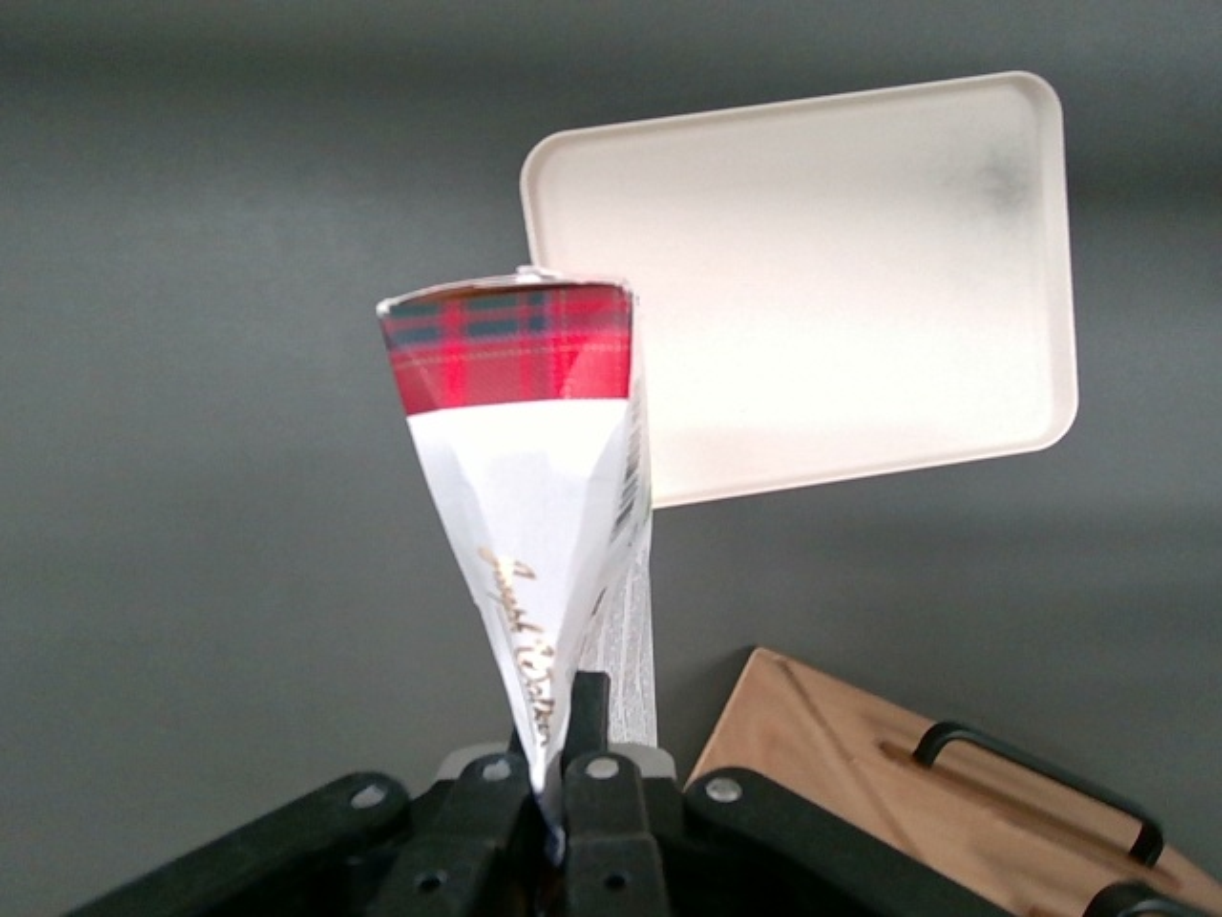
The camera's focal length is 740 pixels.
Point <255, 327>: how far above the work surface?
Approx. 0.000 metres.

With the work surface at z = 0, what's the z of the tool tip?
Approx. 0.381 metres.

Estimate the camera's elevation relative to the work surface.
Approx. 0.536 metres.

